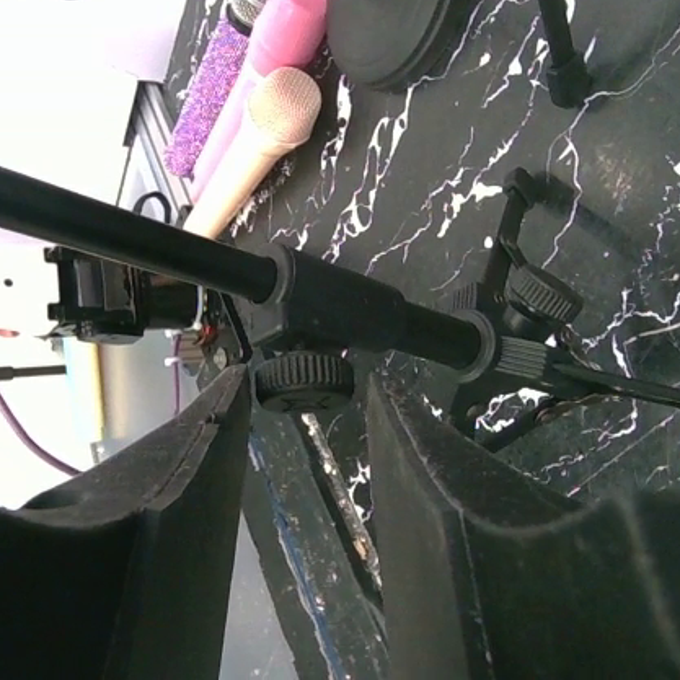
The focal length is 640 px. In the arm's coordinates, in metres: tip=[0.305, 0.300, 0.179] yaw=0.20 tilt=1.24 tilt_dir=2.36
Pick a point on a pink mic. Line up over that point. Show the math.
Pink mic: at (289, 26)
Going straight down, the gripper lands at: (307, 380)
Gap right in the image: about -0.219 m
Gap up in the image: about 0.202 m
Image right, in the arm's axes = (cos(yaw), sin(yaw)) = (cos(0.20), sin(0.20)) = (0.980, 0.199)
Image up, in the arm's axes = (-sin(yaw), cos(yaw)) = (-0.199, 0.980)
Move = gap right * image right + gap up * image up = -0.219 * (0.980, 0.199) + 0.202 * (-0.199, 0.980) = (-0.255, 0.154) m
New position = tip + move = (0.305, 0.300) + (-0.255, 0.154) = (0.050, 0.454) m
Length of the move = sqrt((-0.255)^2 + 0.154^2) = 0.298 m
Lined up before the move (within 0.02 m)? 0.298 >= 0.02, so no
